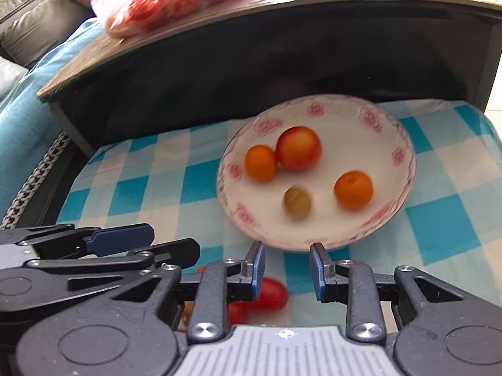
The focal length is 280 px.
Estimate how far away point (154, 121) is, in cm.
35.5
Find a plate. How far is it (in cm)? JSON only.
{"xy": [358, 133], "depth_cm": 27.9}
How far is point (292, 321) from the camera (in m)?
0.196
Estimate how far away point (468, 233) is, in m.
0.195
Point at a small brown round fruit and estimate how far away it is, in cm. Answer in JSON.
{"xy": [296, 200], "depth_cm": 23.1}
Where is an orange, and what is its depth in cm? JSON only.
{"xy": [354, 190], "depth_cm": 21.9}
